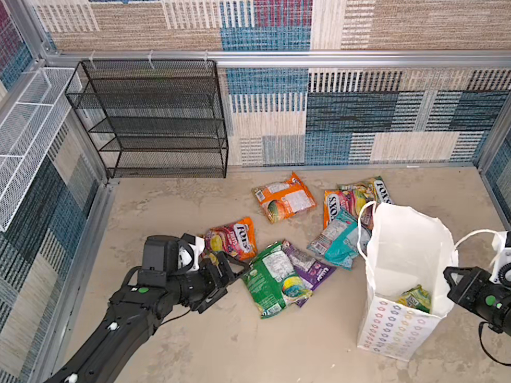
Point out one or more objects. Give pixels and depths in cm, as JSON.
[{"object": "orange snack bag", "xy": [282, 200], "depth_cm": 111.7}]
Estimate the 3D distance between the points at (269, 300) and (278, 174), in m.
0.46
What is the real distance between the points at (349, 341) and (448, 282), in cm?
29.4
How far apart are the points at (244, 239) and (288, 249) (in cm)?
12.1
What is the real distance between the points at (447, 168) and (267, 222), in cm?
62.9
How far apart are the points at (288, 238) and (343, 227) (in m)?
0.15
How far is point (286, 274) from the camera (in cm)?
93.7
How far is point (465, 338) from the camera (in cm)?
89.6
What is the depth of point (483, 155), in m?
1.24
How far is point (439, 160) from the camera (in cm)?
128.5
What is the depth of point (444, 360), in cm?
86.6
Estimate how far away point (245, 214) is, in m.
1.15
